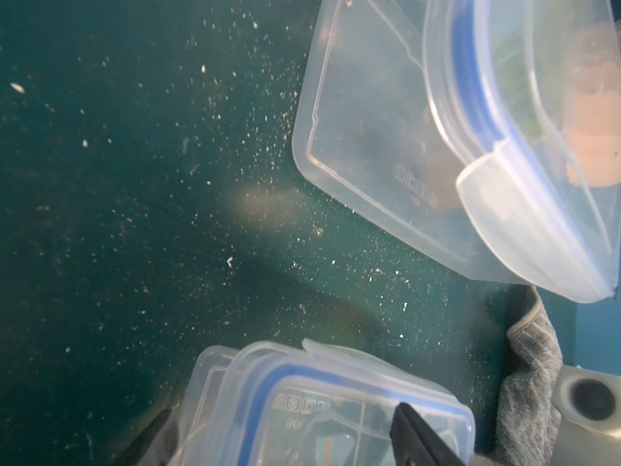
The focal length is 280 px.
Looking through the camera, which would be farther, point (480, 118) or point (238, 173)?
point (238, 173)

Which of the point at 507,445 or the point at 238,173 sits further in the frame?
the point at 507,445

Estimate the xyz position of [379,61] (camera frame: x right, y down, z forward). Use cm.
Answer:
(4.0, -9.6, 18.3)

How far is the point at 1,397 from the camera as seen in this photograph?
67mm

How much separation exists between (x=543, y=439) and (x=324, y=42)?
38.4 centimetres

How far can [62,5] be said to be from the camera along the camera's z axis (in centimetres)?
8.4

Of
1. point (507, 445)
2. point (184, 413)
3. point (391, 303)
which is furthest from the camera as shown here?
point (507, 445)

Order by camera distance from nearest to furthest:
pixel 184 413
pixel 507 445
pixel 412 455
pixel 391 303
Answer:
pixel 412 455
pixel 184 413
pixel 391 303
pixel 507 445

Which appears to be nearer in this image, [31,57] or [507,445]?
[31,57]

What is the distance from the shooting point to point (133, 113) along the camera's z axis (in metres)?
0.094

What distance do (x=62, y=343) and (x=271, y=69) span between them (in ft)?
0.426

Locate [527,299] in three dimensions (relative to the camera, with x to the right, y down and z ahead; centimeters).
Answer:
(23.9, 7.0, 32.9)

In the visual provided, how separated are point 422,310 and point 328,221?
108 mm

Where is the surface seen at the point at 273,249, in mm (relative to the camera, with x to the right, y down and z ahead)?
(-18, 8, 128)

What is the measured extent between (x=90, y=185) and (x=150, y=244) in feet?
0.082

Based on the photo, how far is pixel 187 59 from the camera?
0.107m

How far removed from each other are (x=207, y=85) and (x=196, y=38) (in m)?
0.016

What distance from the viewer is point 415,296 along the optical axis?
0.202 metres

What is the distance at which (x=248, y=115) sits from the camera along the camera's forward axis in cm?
12.3

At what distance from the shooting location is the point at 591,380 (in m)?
0.182

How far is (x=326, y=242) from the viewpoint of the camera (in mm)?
149

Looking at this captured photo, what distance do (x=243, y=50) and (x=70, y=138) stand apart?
76 millimetres

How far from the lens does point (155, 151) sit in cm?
9.8
